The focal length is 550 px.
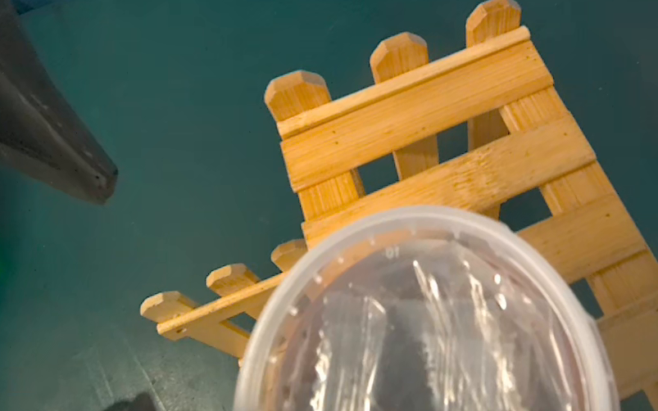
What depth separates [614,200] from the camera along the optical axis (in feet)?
0.566

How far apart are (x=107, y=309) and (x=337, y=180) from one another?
1.258ft

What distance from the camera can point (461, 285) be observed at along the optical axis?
0.353 ft

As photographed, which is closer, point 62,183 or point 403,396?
point 403,396

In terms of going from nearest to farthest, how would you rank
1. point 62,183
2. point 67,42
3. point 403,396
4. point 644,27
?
point 403,396 → point 62,183 → point 644,27 → point 67,42

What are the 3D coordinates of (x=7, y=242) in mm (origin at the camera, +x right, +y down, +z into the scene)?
(-291, 26, 567)

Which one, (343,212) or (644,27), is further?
(644,27)

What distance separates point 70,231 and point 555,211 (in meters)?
0.488

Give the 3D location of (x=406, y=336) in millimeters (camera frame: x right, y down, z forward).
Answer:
(15, 22, 107)

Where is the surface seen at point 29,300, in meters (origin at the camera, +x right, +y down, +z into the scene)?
(-0.255, 0.071, 0.538)

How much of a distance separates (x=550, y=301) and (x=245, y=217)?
1.414ft

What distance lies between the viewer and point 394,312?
0.109m

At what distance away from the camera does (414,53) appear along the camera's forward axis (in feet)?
0.615

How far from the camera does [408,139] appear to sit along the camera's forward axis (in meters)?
0.189

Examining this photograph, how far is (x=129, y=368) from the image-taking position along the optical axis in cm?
49.3

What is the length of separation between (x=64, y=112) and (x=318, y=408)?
0.121m

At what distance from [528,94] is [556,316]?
10.2 cm

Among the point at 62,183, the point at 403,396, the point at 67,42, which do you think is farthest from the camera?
the point at 67,42

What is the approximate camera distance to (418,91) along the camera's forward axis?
0.623 ft

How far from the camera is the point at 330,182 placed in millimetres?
194

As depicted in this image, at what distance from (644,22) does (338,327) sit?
527 mm

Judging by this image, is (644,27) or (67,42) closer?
(644,27)

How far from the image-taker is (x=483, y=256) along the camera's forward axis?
10.8 cm
